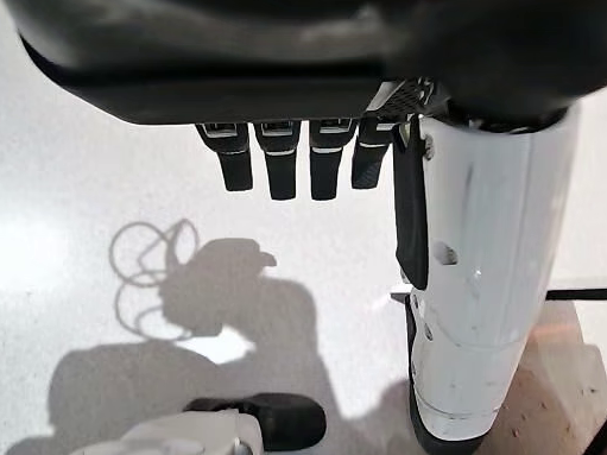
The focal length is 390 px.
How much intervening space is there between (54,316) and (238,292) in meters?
0.232

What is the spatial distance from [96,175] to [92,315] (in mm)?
201

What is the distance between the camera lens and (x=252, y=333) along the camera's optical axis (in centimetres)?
53.2

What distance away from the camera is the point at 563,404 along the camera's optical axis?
1.869ft

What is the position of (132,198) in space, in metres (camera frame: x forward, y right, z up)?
(0.559, -0.249, 0.042)

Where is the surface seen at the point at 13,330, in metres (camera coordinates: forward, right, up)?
(0.477, -0.359, -0.128)

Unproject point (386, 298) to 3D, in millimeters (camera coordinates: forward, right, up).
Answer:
(586, 126, -108)

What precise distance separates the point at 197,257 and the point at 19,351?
0.780 feet

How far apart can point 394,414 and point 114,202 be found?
491 millimetres

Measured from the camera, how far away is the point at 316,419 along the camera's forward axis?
1.580ft

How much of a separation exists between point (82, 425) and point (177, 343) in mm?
137

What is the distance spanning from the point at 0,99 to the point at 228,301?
45.5cm

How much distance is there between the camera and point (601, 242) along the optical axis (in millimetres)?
684

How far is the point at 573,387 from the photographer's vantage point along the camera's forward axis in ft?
1.910

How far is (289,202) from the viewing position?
610 millimetres

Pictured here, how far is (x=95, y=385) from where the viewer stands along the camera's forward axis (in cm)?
47.6

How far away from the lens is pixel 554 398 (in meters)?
0.568

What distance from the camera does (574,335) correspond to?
613mm
